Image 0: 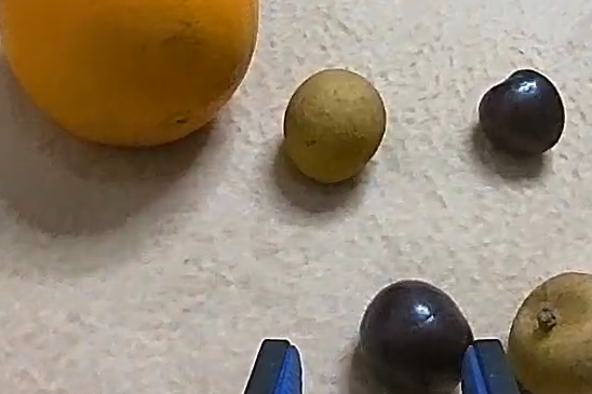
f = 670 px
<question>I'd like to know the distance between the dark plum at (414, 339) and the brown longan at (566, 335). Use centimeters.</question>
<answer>3.1</answer>
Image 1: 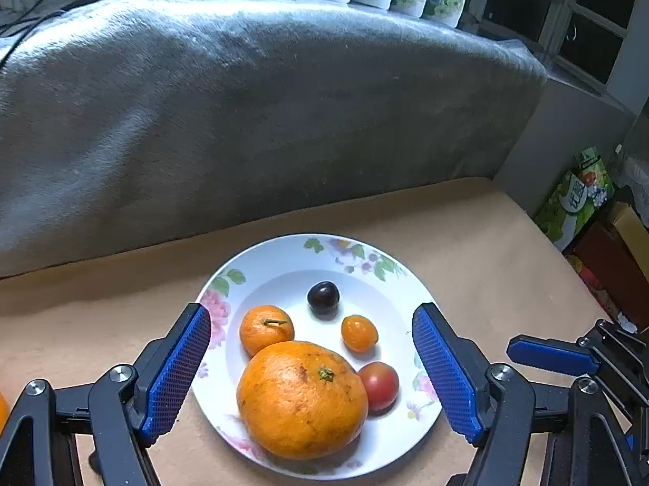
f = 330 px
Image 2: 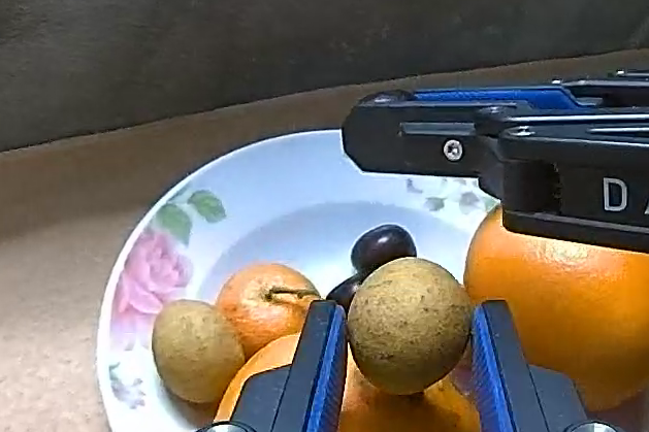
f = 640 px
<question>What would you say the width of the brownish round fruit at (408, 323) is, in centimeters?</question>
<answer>2.5</answer>
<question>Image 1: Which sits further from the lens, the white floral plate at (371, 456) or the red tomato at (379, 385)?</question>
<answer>red tomato</answer>
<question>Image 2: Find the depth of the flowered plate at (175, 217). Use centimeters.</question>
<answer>20.3</answer>
